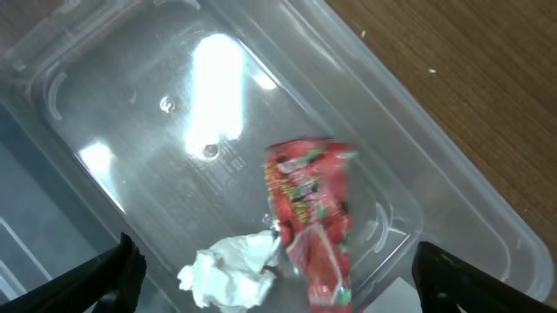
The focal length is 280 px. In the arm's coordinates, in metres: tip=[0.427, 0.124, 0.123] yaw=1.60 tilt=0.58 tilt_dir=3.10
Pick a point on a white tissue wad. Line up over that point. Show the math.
White tissue wad: at (231, 274)
Going straight down, the gripper lands at: (271, 224)
Offset right in the image ≈ -0.025 m
Offset up in the image ≈ -0.030 m
Image right, in the arm's axes = (cos(yaw), sin(yaw)) = (cos(1.60), sin(1.60)) = (-0.029, 1.000)
Image up, in the arm's axes = (-sin(yaw), cos(yaw)) = (-1.000, -0.029)
Move = offset right * image right + offset up * image up = -0.025 * (-0.029, 1.000) + (-0.030) * (-1.000, -0.029) = (0.031, -0.024) m
Goal = tip + move = (0.427, 0.124) + (0.031, -0.024) = (0.458, 0.100) m
Length of the move = sqrt(0.031^2 + (-0.024)^2) = 0.039 m
Lined up to begin with (within 0.02 m)? 0.039 >= 0.02, so no
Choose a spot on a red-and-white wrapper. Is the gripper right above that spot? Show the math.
Red-and-white wrapper: at (309, 218)
Going straight down, the gripper lands at: (271, 224)
Offset right in the image ≈ 0.024 m
Offset up in the image ≈ 0.004 m
Image right, in the arm's axes = (cos(yaw), sin(yaw)) = (cos(1.60), sin(1.60)) = (-0.029, 1.000)
Image up, in the arm's axes = (-sin(yaw), cos(yaw)) = (-1.000, -0.029)
Move = offset right * image right + offset up * image up = 0.024 * (-0.029, 1.000) + 0.004 * (-1.000, -0.029) = (-0.005, 0.024) m
Goal = tip + move = (0.427, 0.124) + (-0.005, 0.024) = (0.422, 0.148) m
Length of the move = sqrt((-0.005)^2 + 0.024^2) = 0.025 m
Lined up (within 0.02 m)? 0.025 >= 0.02, so no
